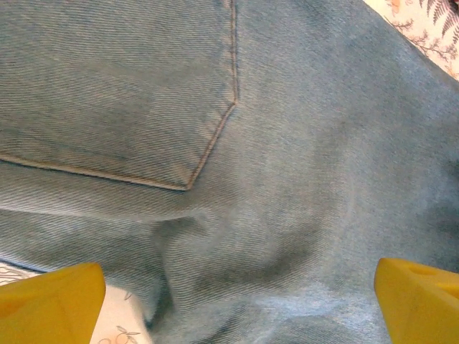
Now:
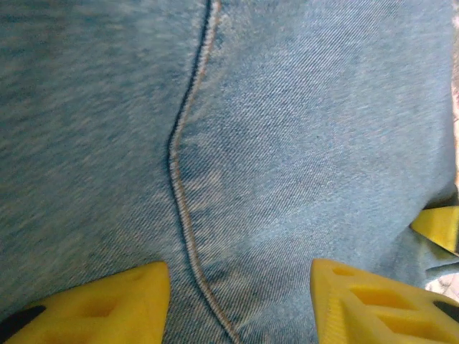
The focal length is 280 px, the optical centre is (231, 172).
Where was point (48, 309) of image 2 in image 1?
on the gripper
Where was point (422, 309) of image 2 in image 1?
on the gripper
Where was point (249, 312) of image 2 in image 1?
out of view
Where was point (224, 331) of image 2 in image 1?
out of view
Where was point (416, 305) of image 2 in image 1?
on the gripper
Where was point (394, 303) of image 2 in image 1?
on the gripper
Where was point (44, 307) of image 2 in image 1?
on the gripper
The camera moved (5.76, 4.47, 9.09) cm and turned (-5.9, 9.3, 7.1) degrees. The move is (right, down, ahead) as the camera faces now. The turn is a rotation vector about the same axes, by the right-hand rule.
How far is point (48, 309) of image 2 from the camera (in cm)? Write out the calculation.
Same point in image 1: it moves with the camera, so can't triangulate
Depth ≈ 6.3 cm
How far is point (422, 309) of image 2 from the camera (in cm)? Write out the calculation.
Same point in image 1: it moves with the camera, so can't triangulate
Depth ≈ 6.0 cm
